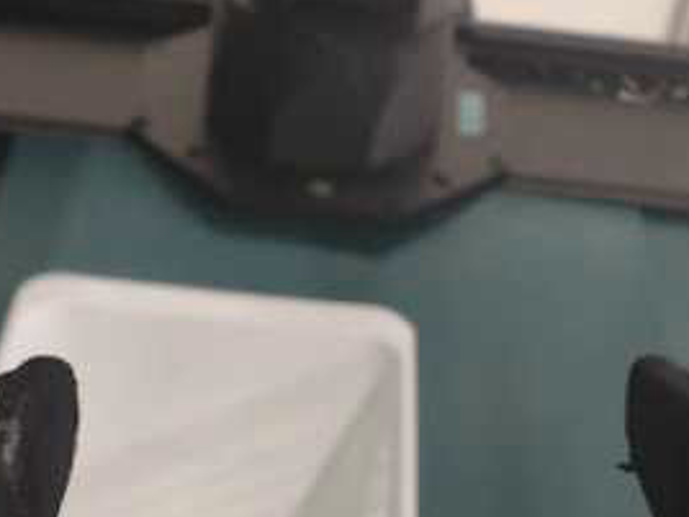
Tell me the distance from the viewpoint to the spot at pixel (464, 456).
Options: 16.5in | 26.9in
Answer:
26.9in
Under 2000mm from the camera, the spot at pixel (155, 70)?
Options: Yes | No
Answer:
Yes
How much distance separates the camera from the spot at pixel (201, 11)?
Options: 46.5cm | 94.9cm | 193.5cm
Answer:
94.9cm
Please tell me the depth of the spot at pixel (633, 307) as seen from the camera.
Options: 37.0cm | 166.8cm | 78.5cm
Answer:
78.5cm
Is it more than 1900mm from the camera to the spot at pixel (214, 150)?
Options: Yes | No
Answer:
No
